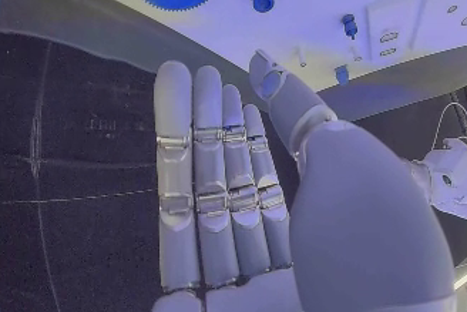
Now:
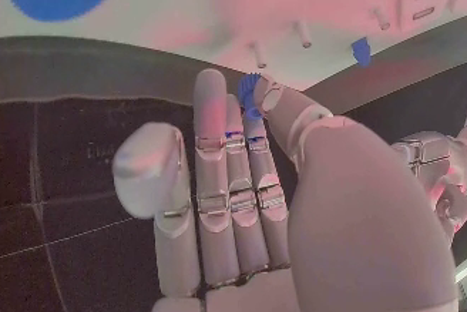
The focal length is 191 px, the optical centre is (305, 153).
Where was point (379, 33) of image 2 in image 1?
[354, 63]
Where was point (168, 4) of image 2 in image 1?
[224, 21]
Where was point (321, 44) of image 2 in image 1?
[312, 66]
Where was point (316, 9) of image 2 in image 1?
[311, 42]
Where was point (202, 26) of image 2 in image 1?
[239, 39]
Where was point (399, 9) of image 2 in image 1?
[369, 48]
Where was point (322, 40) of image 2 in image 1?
[313, 63]
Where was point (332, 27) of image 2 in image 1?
[321, 55]
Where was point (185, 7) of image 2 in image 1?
[233, 25]
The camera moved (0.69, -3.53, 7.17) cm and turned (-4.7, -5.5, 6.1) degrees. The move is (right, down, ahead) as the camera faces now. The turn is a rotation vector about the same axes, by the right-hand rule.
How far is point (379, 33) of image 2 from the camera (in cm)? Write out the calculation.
Same point in image 1: (354, 63)
Lens distortion: too large to triangulate
Depth ~ 20.0 cm
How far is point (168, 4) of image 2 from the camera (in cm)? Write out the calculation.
Same point in image 1: (224, 21)
Lens distortion: too large to triangulate
Depth ~ 8.0 cm
